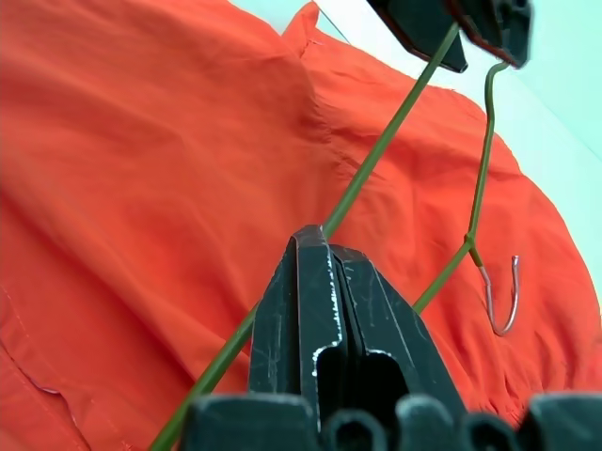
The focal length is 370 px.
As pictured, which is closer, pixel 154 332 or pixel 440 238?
pixel 154 332

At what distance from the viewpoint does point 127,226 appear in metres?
0.163

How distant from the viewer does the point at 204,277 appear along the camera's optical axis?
16.3cm

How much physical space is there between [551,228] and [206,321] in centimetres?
26.3

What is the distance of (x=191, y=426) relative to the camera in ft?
0.148

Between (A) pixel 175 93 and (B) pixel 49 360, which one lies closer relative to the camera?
(B) pixel 49 360

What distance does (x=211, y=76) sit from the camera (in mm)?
215

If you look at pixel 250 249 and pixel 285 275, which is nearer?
pixel 285 275

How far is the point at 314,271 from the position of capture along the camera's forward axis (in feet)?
0.235

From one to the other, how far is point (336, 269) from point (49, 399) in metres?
0.112

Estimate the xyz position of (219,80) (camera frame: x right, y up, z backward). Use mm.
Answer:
(-45, 85, -217)

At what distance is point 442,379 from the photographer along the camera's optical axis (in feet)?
0.186

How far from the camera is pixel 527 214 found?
274mm

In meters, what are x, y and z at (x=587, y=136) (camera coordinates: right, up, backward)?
(0.438, 0.133, -0.552)

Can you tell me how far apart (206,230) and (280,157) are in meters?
0.070

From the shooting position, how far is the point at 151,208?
170 millimetres

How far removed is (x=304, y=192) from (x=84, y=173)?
11.0 cm
